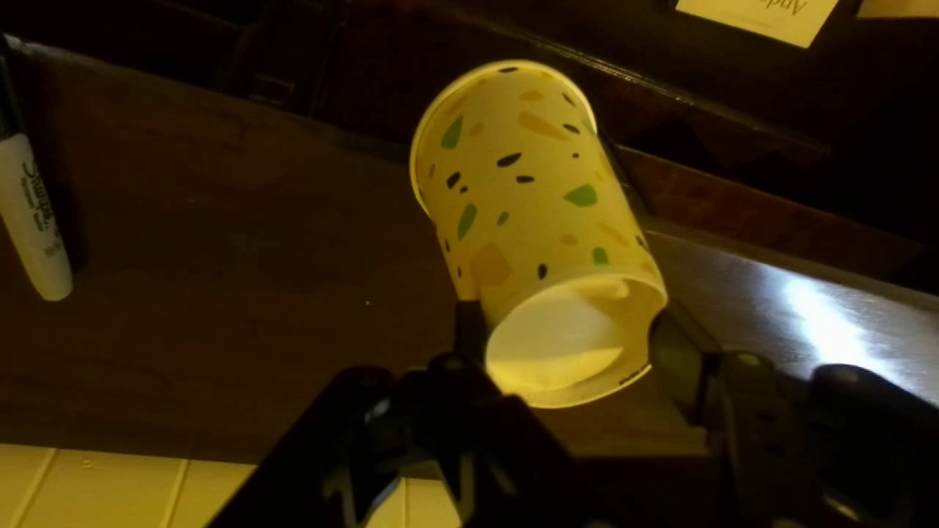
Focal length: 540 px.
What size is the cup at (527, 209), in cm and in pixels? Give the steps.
Actual span ≈ 13.0 cm
Endpoints: (471, 71), (603, 395)
Span in the image = √((603 - 471)² + (395 - 71)²) = 350 px
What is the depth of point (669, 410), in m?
0.391
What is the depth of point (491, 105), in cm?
19.6
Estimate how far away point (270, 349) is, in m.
0.310
